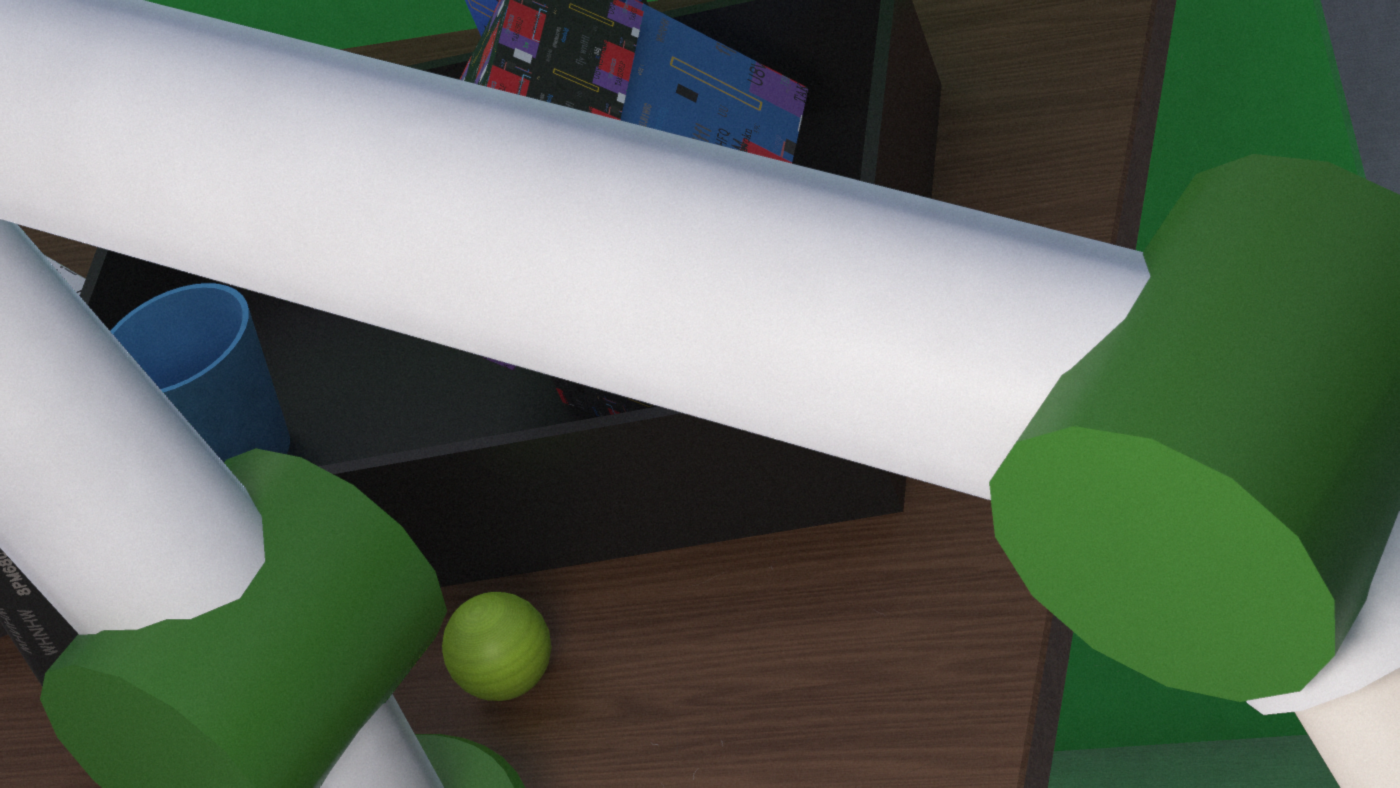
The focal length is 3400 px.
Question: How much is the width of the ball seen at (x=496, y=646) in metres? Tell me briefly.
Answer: Around 0.04 metres, I'd say.

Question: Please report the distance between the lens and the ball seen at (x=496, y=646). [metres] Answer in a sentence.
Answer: That's 1.40 metres.

